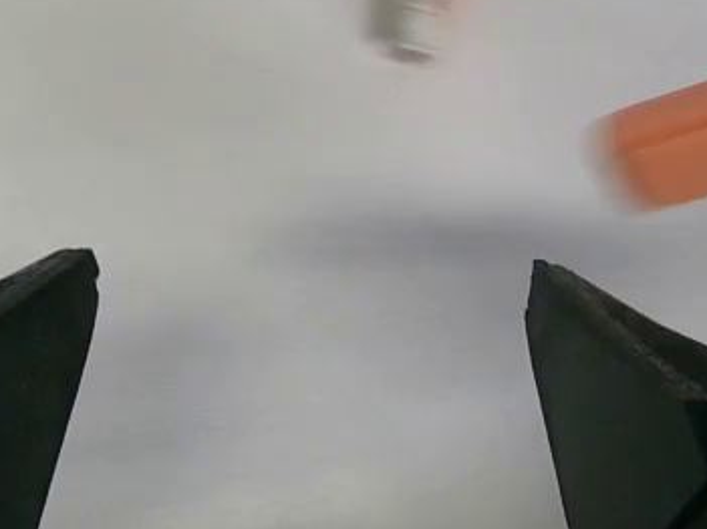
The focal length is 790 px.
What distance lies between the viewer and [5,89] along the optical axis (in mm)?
325

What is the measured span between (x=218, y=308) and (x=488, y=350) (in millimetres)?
165

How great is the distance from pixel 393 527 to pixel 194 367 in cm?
14.1

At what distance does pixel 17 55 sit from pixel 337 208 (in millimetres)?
168

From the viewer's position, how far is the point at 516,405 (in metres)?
0.468

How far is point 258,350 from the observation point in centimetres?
38.6

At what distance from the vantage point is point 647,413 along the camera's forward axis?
92 mm

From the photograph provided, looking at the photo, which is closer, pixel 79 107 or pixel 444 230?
pixel 79 107

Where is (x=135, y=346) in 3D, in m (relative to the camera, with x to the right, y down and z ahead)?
(-0.097, 0.036, 0.355)

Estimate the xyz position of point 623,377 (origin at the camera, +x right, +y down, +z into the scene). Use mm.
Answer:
(33, 14, 100)

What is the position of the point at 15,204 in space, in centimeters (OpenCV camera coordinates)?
(-14.2, -2.6, 32.8)

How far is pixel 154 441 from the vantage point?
0.360m

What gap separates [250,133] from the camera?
15.07 inches

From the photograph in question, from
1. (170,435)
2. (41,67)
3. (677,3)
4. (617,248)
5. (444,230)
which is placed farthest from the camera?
(677,3)

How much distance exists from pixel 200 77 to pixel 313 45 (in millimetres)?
65

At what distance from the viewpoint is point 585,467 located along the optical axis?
0.383 ft

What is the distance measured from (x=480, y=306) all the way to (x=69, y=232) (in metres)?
0.229

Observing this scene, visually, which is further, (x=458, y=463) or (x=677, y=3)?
(x=677, y=3)

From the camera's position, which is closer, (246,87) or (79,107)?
(79,107)

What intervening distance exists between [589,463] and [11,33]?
1.000 feet

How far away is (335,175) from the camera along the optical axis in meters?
0.407

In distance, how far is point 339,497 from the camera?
40.9 centimetres

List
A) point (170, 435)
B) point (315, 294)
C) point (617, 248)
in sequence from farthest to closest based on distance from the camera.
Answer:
point (617, 248) > point (315, 294) > point (170, 435)
